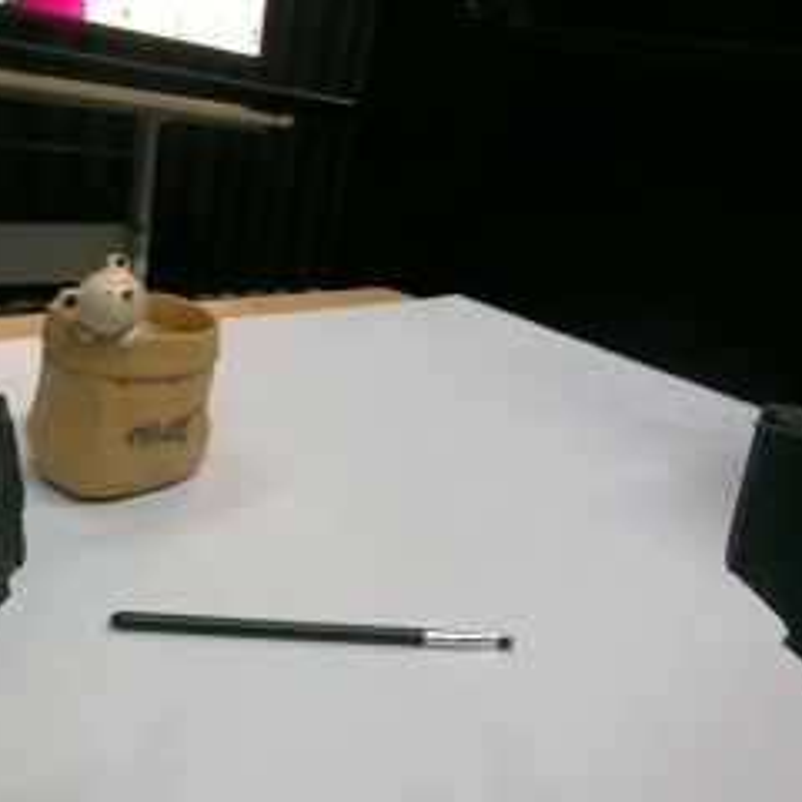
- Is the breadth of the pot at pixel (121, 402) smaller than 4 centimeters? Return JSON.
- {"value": false}
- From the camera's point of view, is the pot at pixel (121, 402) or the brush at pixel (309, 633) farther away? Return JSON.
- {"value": "pot"}
